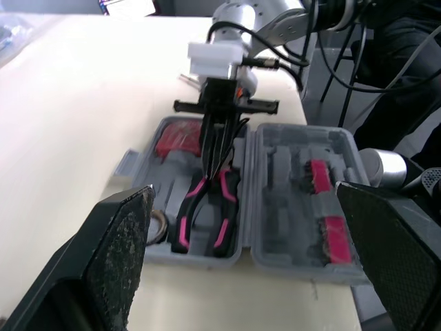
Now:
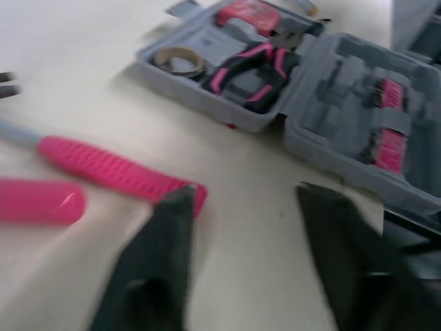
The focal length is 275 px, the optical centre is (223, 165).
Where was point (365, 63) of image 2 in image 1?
[290, 146]
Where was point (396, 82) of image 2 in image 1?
[319, 160]
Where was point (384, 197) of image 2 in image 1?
[348, 283]
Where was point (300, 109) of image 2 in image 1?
[258, 234]
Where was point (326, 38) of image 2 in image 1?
[253, 138]
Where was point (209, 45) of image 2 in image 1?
[160, 189]
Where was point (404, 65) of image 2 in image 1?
[318, 134]
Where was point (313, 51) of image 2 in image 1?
[246, 156]
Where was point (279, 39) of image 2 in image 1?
[215, 158]
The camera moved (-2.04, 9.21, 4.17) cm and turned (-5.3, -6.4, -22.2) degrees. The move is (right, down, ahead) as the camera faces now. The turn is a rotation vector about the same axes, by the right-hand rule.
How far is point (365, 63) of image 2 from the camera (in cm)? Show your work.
Same point in image 1: (290, 146)
Lens distortion: small
Corrected for the turn = (290, 146) rotated by (5.3, 6.4, 22.2) degrees = (331, 154)
Parallax in y = 154 - 63 = 91 px
Pixels from centre = 154 - 165 = -11 px
Depth = (focal length * move down - pixels from centre * move ahead) / parallax = (275 * 9.21 - (-11) * 4.17) / 91 = (2532.75 - (-45.87)) / 91 = 2578.62 / 91 = 28.3 cm
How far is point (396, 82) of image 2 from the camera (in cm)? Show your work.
Same point in image 1: (319, 160)
Lens distortion: small
Corrected for the turn = (319, 160) rotated by (5.3, 6.4, 22.2) degrees = (354, 179)
Parallax in y = 179 - 82 = 97 px
Pixels from centre = 179 - 165 = 14 px
Depth = (focal length * move down - pixels from centre * move ahead) / parallax = (275 * 9.21 - 14 * 4.17) / 97 = (2532.75 - 58.38) / 97 = 2474.37 / 97 = 25.5 cm
